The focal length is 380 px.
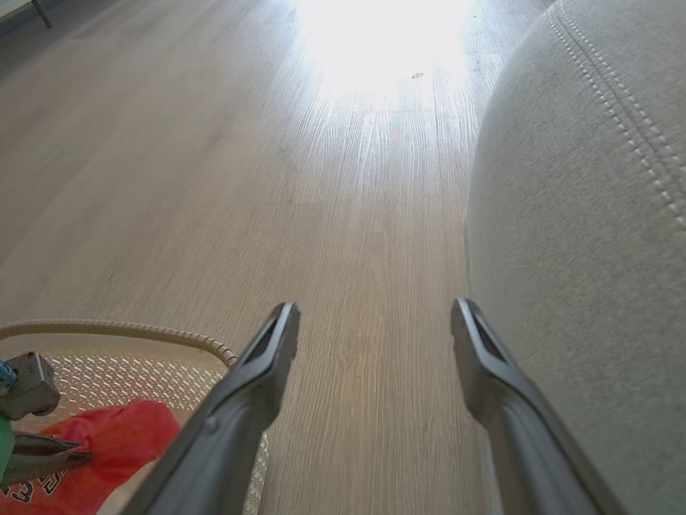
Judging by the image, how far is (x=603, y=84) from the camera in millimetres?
181

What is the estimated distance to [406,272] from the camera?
0.53 metres

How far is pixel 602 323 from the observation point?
0.471 feet

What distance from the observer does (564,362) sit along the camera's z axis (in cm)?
16.0

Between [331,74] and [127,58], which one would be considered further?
[127,58]

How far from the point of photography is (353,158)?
2.335 ft

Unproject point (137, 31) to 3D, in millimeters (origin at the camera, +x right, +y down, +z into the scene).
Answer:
(-725, -799, 1353)

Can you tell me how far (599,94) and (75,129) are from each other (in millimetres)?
1076

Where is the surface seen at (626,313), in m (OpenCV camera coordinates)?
(0.106, 0.021, 0.134)

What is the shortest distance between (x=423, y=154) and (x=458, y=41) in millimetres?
522

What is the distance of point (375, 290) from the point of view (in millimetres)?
516

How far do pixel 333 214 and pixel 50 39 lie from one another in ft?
5.00

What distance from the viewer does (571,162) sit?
7.29 inches

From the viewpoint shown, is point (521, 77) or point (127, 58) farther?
point (127, 58)

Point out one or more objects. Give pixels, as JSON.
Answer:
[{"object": "clothing", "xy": [111, 442]}]

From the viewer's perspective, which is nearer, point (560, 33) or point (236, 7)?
point (560, 33)

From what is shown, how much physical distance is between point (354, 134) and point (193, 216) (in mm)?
344

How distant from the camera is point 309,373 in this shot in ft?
1.49
